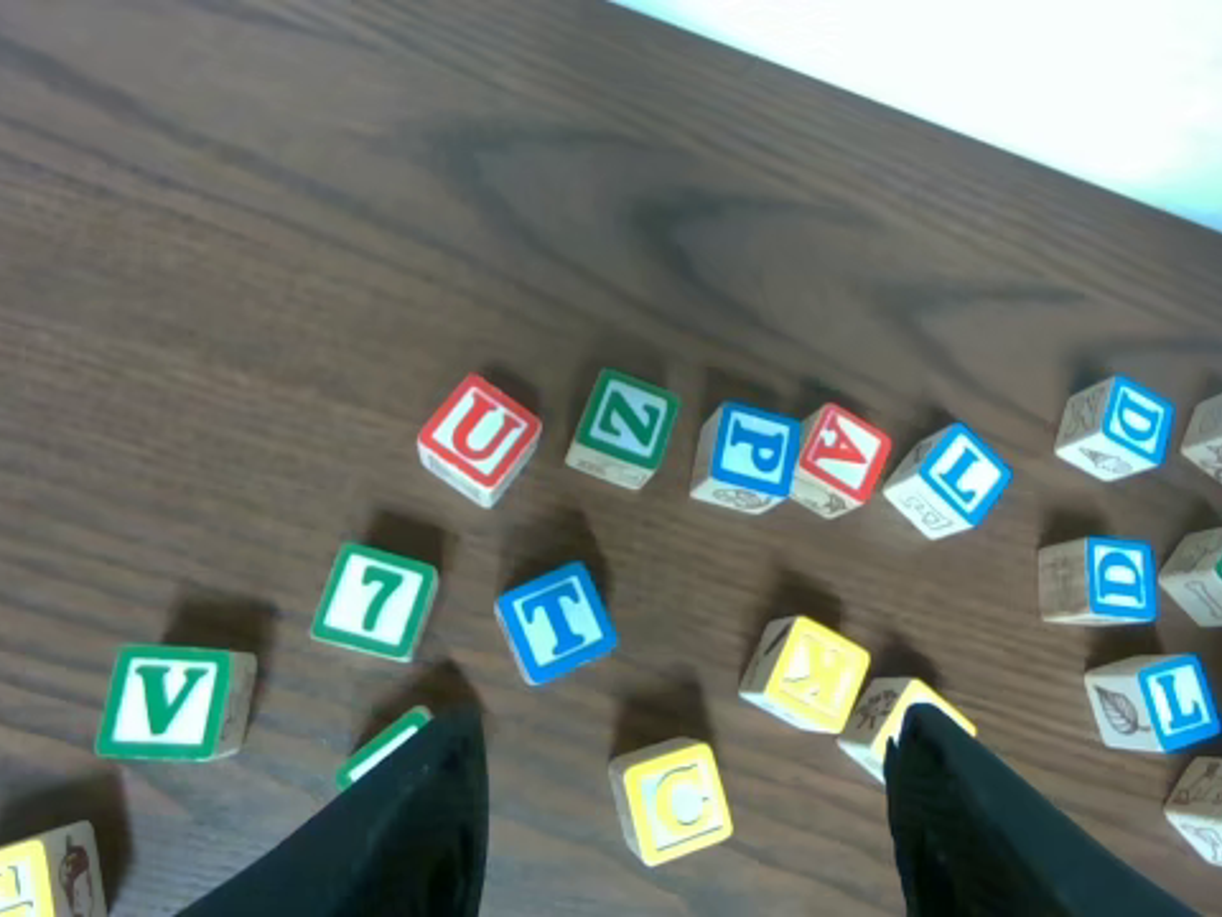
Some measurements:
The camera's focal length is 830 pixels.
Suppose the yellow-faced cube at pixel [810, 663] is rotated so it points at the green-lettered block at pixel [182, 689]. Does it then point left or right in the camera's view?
left
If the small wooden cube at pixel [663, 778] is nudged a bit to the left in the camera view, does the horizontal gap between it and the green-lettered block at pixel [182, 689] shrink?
yes
